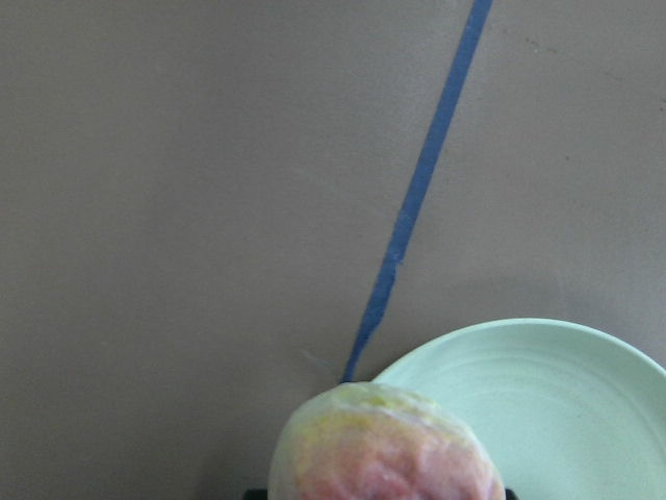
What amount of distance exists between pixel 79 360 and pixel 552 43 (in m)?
0.31

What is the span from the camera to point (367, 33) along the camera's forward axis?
0.27 meters

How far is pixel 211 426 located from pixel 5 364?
0.10 metres

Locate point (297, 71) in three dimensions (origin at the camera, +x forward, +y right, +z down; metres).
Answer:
(0.261, -0.020, -0.096)

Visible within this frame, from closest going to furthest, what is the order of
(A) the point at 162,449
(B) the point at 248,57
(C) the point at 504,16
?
(A) the point at 162,449 → (B) the point at 248,57 → (C) the point at 504,16

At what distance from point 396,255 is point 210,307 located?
101 mm

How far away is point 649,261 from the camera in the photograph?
10.92 inches

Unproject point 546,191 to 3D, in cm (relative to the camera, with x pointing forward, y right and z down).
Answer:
(27.3, 12.1, -3.2)

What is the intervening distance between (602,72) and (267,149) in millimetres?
202

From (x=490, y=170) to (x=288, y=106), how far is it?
117 millimetres

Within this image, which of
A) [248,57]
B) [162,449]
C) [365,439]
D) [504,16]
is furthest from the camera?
[504,16]

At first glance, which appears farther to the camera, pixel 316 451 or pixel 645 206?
pixel 645 206

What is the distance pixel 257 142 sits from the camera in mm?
255

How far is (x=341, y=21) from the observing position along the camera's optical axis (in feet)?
0.88

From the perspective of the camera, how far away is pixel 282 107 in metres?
0.26

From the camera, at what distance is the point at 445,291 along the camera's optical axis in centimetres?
26.0

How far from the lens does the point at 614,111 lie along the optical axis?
0.926 ft

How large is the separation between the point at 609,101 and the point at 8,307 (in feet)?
1.13

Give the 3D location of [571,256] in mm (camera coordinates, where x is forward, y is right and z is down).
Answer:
(272, 134, 5)

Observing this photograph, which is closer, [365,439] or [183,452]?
[365,439]

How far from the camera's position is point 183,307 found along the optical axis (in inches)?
9.59

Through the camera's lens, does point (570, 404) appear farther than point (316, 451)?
Yes

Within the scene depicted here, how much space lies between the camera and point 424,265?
0.26 m
